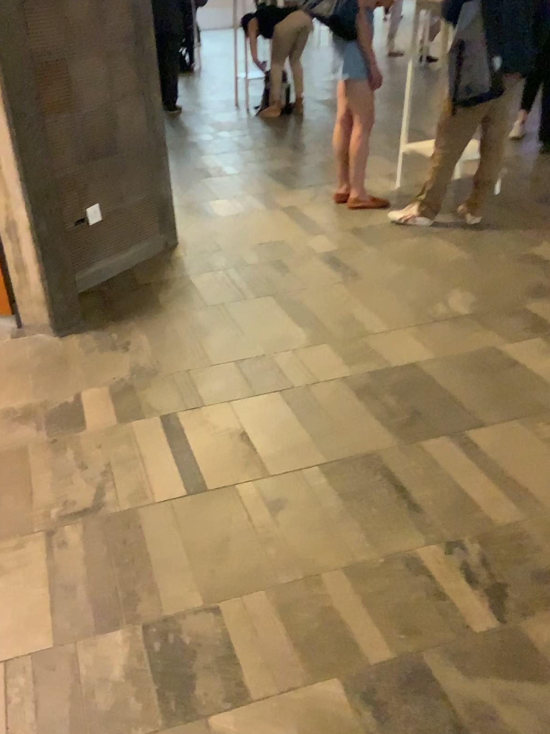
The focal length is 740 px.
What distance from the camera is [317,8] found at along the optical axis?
4.32 m

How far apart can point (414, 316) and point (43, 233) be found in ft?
5.49

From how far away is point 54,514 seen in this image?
86.5 inches

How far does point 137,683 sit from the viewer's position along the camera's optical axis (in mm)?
1642

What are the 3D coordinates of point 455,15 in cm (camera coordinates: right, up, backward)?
(94, 182, -388)

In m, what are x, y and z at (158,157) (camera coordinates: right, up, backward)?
(-0.65, 1.17, -4.11)

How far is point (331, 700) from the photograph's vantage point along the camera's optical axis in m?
1.59

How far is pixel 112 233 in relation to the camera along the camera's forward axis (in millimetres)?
3964

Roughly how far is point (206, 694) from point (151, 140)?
3159 mm

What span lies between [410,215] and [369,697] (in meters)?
3.42

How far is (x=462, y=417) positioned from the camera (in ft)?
8.47

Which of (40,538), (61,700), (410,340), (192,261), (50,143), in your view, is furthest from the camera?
(192,261)

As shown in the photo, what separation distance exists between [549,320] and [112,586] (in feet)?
7.30

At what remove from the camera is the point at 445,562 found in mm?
1946

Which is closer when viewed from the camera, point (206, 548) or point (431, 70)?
point (206, 548)

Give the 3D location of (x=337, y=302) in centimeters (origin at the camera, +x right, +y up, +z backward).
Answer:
(30, 31, -351)

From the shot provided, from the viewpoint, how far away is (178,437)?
8.33ft

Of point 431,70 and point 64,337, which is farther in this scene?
point 431,70

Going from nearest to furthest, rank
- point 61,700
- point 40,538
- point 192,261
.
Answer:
1. point 61,700
2. point 40,538
3. point 192,261

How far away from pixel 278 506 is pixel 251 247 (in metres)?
2.32

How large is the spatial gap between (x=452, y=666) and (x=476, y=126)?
330 centimetres

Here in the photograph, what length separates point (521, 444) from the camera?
7.89 feet

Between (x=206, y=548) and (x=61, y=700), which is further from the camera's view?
(x=206, y=548)
